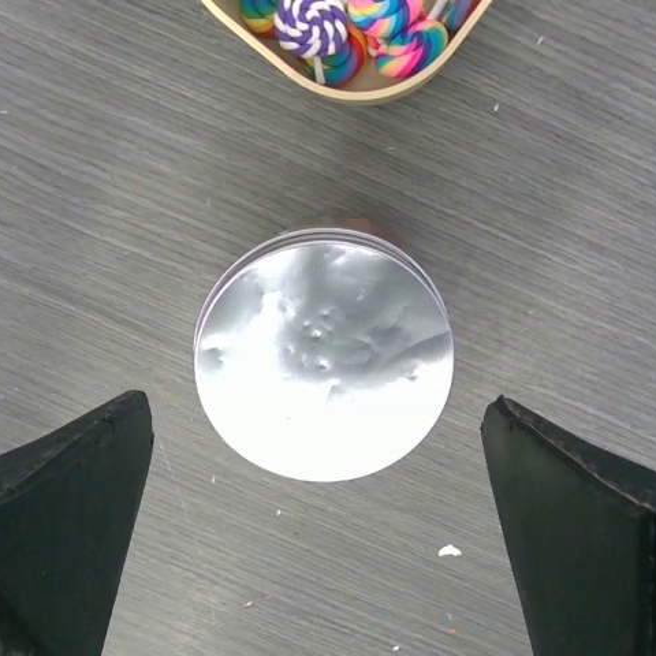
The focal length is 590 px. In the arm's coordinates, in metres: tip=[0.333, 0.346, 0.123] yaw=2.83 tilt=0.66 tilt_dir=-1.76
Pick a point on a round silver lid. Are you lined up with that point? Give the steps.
Round silver lid: at (324, 354)
Where the gripper would land, going straight down: (329, 364)
Offset right in the picture: about -0.002 m
Offset up in the picture: about 0.004 m
Picture right, in the arm's axes = (cos(yaw), sin(yaw)) = (cos(2.83), sin(2.83)) = (-0.952, 0.307)
Picture up, in the arm's axes = (-sin(yaw), cos(yaw)) = (-0.307, -0.952)
Move = offset right * picture right + offset up * picture up = -0.002 * (-0.952, 0.307) + 0.004 * (-0.307, -0.952) = (0.001, -0.004) m
Target = tip + move = (0.333, 0.346) + (0.001, -0.004) = (0.334, 0.342) m
Length of the move = sqrt(0.001^2 + (-0.004)^2) = 0.004 m
Lined up (within 0.02 m)? 0.004 < 0.02, so yes
